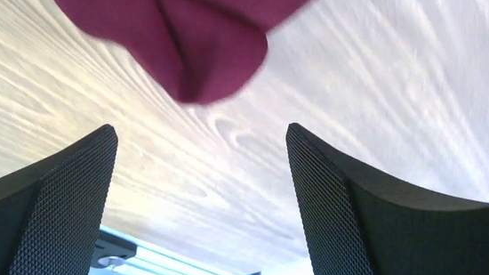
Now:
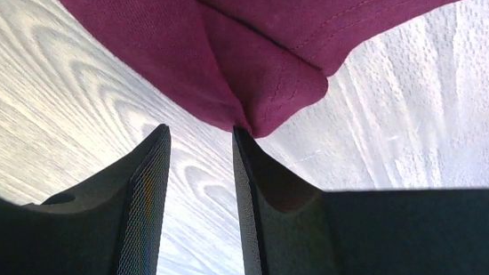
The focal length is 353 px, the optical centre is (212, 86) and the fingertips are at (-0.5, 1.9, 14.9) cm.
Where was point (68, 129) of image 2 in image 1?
[114, 99]
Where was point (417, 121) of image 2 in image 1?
[412, 47]
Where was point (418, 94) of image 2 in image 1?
[404, 22]
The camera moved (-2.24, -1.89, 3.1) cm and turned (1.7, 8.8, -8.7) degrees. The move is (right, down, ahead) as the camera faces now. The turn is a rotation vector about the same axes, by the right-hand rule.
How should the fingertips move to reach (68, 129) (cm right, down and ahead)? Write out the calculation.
Same point in image 1: (114, 99)
Lens distortion: small
Without the rotation = (114, 99) rotated by (-1.7, -8.8, 8.7) degrees = (51, 90)
Shift in y = 90 − 129 = -39 px
Pixels from centre = 90 − 86 = 4 px
Depth = (focal length × move down − pixels from centre × move ahead) / shift = (353 × (-1.89) − 4 × 3.1) / (-39) = (-667.17 − 12.4) / (-39) = -679.57 / (-39) = 17.4 cm
Right of the camera = (x − centre x) × depth / focal length = (68 − 212) × 17.4 / 353 = -7.1 cm
Down from the camera = (y − centre y) × depth / focal length = (129 − 86) × 17.4 / 353 = 2.1 cm
Offset = (right, down, depth) − fingertips = (-7.1, 2.1, 17.4) − (-0.5, 1.9, 14.9) = (-6.6, 0.2, 2.5) cm
Between the fingers? no
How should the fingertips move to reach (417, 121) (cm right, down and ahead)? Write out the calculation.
Same point in image 1: (412, 47)
Lens distortion: small
Without the rotation = (412, 47) rotated by (-1.7, -8.8, 8.7) degrees = (348, 84)
Shift in x = 348 − 417 = -69 px
Pixels from centre = 348 − 212 = 136 px
Depth = (focal length × move right − pixels from centre × move ahead) / shift = (353 × (-2.24) − 136 × 3.1) / (-69) = (-790.72 − 421.6) / (-69) = -1212.32 / (-69) = 17.6 cm
Right of the camera ≈ 10.4 cm
Down from the camera ≈ 1.8 cm
Offset = (right, down, depth) − fingertips = (10.4, 1.8, 17.6) − (-0.5, 1.9, 14.9) = (10.9, -0.1, 2.7) cm
Between the fingers? no
